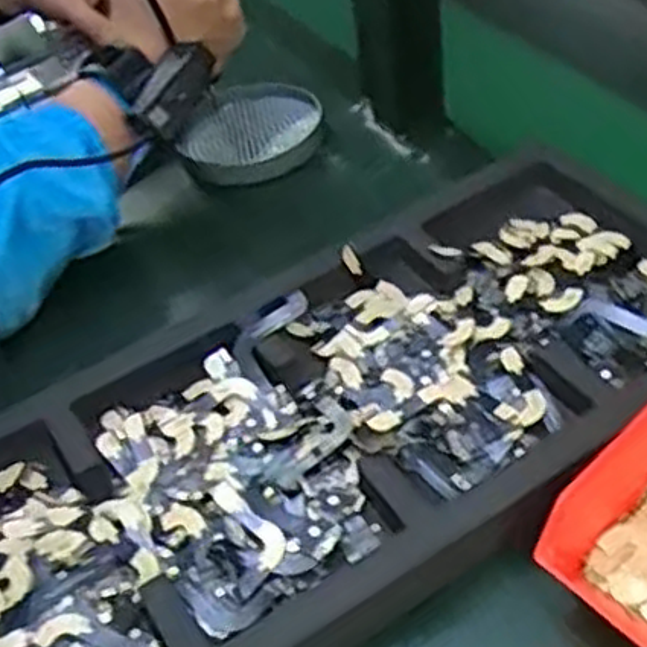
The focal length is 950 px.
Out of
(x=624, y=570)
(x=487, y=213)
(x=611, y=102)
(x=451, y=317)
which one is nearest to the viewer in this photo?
(x=624, y=570)

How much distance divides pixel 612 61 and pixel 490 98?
0.397ft

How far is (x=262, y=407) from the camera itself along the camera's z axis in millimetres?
522

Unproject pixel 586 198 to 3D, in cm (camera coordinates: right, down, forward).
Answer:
(17.4, -8.2, 61.6)

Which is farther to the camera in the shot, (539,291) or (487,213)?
(487,213)

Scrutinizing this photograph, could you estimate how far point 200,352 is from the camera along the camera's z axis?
0.553 m

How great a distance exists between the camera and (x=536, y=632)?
41.4cm

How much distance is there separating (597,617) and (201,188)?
450mm

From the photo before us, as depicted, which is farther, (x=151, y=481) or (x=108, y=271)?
(x=108, y=271)

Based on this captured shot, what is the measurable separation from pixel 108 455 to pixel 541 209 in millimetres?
311

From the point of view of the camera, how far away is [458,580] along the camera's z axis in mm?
437

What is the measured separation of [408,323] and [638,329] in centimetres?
13.0

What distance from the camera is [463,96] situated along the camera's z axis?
0.682 m

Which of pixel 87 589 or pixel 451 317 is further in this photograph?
pixel 451 317

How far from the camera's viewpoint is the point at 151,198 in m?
0.751

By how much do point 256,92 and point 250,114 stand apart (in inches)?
0.84

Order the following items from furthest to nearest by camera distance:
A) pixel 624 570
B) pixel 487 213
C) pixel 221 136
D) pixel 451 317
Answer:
pixel 221 136 > pixel 487 213 > pixel 451 317 > pixel 624 570

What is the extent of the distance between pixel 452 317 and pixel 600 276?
93mm

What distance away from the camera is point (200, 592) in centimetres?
44.7

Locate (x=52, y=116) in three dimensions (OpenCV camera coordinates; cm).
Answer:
(-18.0, -13.8, 65.4)

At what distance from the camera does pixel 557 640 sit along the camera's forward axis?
41.0 cm

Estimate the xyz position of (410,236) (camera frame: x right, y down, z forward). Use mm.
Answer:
(54, -53, 577)

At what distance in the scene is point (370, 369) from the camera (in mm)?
531
